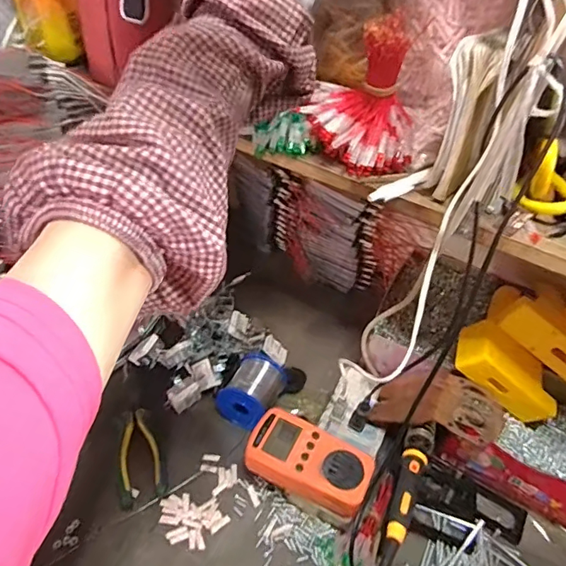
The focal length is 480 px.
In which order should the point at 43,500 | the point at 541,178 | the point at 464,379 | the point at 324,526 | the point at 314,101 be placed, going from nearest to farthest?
1. the point at 43,500
2. the point at 541,178
3. the point at 314,101
4. the point at 324,526
5. the point at 464,379

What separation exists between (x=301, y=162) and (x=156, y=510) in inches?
15.26

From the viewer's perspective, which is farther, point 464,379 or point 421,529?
point 464,379

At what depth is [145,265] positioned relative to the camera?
255 mm

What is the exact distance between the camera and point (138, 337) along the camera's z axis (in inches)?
24.84

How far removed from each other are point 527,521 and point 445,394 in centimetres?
16.0

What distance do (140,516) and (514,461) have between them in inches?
15.72

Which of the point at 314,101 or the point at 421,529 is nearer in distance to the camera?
the point at 314,101

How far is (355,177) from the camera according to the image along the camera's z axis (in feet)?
1.468

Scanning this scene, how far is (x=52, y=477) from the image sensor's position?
0.666ft

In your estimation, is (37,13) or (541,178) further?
(37,13)

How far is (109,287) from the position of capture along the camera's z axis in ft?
0.747

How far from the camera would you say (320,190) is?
0.699 m

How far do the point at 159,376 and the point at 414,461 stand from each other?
321 mm

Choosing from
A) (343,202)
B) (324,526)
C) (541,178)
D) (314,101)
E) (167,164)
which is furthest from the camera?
(343,202)

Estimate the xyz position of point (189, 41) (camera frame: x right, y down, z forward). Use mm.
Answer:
(-53, -136, 270)

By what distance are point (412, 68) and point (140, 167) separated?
314 millimetres

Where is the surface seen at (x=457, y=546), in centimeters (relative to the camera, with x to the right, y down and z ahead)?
(18.0, 27.2, 49.4)

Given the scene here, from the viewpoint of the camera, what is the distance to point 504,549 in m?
0.502

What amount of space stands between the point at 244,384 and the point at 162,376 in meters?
0.112

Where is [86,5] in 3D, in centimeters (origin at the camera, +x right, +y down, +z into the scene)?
(-21.5, -30.4, 52.3)

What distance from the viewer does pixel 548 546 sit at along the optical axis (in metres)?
0.510

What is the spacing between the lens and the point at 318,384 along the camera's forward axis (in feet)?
2.098
